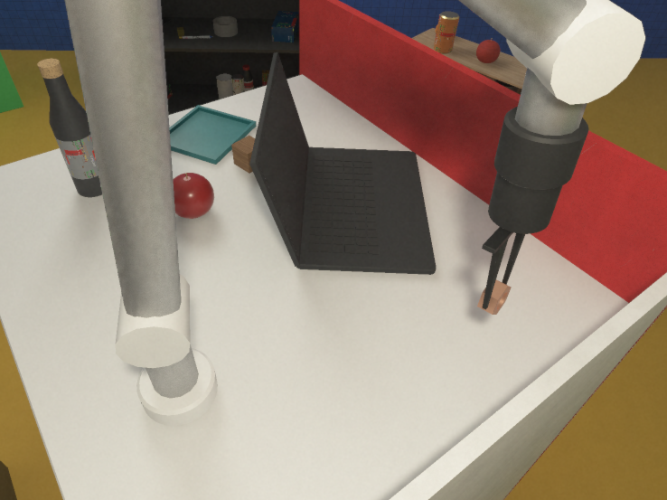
Range to the bottle at (x=70, y=130)? A rough figure will do. Answer in a sentence.
Its depth is about 78cm.

Which is farther away in this picture, the laptop at (x=338, y=195) or the tray at (x=208, y=134)? Answer in a sentence.
The tray is further.

I'd like to know the distance between the laptop at (x=338, y=195) and the point at (x=540, y=283). A rough figure will do. Tell me briefly.
Straight line: 36cm.

Calculate the distance from the nut at (x=495, y=297) to the tray at (x=208, y=134). A rough figure will do. Tell me briefly.
Around 69cm.

depth check: the nut at (x=495, y=297) vs the point at (x=176, y=195), which is farther
Answer in a sentence.
The point at (x=176, y=195) lies farther out.

